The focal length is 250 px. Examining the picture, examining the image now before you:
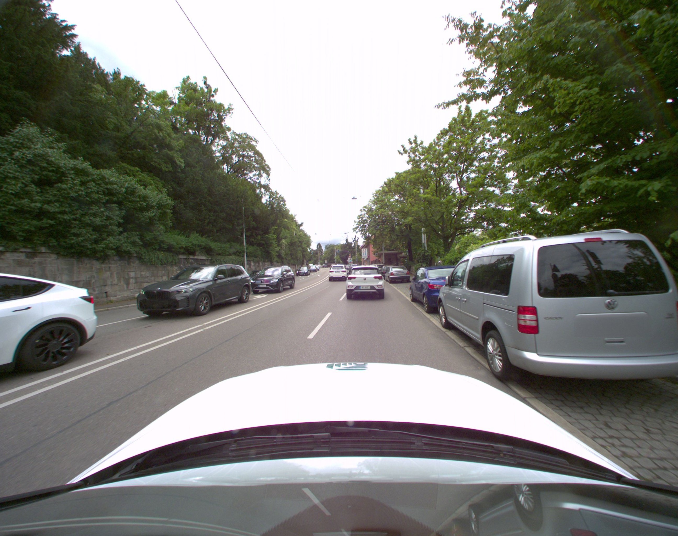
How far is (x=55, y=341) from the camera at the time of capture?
13.3ft

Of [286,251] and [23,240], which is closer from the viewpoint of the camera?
[23,240]

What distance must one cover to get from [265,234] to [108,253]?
74.2ft

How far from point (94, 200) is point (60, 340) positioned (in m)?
9.58

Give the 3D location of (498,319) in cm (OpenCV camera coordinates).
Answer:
(198, 67, 324)

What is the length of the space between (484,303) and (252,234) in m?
29.2

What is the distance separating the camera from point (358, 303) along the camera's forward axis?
1055 cm

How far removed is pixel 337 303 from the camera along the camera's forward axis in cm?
1054

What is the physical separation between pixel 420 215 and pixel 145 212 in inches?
613

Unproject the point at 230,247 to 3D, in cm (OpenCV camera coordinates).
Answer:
(-1071, -177, 2397)

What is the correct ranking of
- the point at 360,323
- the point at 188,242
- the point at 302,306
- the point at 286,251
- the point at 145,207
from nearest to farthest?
the point at 360,323 → the point at 302,306 → the point at 145,207 → the point at 188,242 → the point at 286,251

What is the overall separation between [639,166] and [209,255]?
72.1 ft

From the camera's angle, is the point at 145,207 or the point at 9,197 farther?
the point at 145,207

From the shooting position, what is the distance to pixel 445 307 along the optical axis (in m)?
5.71

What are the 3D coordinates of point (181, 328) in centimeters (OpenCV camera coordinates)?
(-419, 159, 657)

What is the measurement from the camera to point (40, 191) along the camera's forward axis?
29.8 ft

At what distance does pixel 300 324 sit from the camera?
683cm

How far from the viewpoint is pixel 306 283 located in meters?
23.5

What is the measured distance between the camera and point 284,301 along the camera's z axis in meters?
11.5

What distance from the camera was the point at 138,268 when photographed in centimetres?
1350

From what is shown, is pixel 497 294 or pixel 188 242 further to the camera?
pixel 188 242

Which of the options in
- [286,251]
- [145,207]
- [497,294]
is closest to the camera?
[497,294]

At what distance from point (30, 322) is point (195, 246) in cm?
1499
